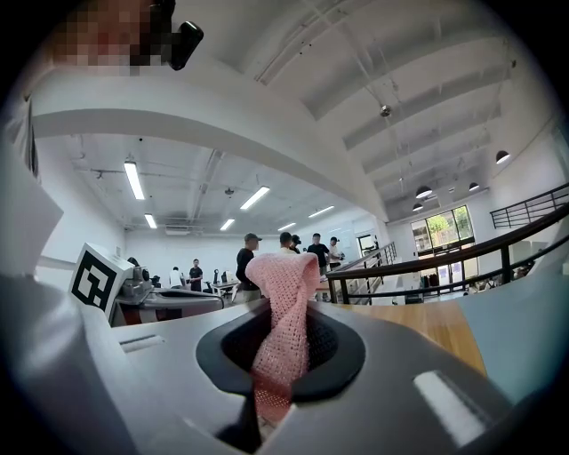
Question: nearer the camera? the point at (179, 245) or the point at (348, 123)
Answer: point at (348, 123)

Question: What depth does the camera see the point at (246, 181) at? In m, please. Digits only.
Answer: 4.10

Question: What is the depth value of the point at (293, 126)? In m, please. Digits only.
Answer: 1.52

Question: Is the point at (186, 167) more in the foreground than the point at (180, 153)? Return a boolean.
Answer: false

Question: What depth does the camera see the point at (269, 203) at? In m, please. Digits only.
Answer: 5.98

